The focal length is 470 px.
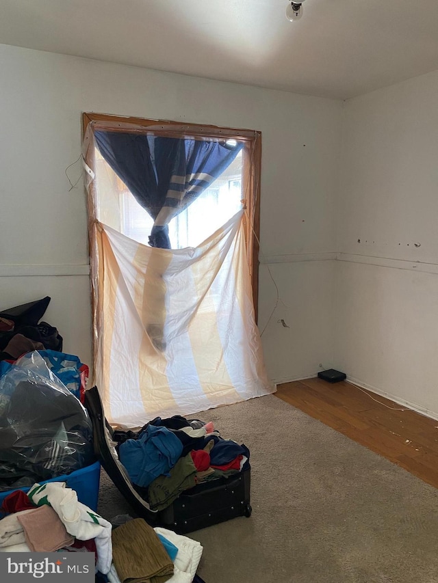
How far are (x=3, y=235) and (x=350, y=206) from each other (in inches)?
99.7

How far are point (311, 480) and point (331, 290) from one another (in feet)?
6.01

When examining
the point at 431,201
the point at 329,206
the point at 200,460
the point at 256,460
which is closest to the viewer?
the point at 200,460

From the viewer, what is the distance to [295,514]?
2168mm

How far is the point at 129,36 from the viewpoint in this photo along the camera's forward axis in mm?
2416

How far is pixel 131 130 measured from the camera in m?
2.97

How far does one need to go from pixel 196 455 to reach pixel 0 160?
1.94 meters

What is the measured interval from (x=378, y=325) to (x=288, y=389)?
2.77 feet

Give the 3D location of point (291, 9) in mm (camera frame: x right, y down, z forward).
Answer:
(309, -1212, 2008)

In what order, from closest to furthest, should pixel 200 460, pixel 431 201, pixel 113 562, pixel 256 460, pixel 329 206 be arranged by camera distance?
1. pixel 113 562
2. pixel 200 460
3. pixel 256 460
4. pixel 431 201
5. pixel 329 206

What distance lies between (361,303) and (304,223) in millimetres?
778

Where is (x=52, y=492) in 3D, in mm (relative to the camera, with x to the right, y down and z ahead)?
(-559, 675, 1571)

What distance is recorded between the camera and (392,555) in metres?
1.91

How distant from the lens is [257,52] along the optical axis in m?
2.63

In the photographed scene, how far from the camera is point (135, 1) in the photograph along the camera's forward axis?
2020 millimetres

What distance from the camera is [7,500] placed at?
1.60m

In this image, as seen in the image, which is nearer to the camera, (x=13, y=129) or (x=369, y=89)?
(x=13, y=129)

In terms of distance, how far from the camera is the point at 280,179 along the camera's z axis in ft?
11.6

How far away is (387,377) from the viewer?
350cm

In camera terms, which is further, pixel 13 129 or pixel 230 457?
pixel 13 129

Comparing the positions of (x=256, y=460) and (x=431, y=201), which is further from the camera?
(x=431, y=201)

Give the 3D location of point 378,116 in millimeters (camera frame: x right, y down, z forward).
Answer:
(1159, -1276, 3412)

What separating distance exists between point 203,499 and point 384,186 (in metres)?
2.51
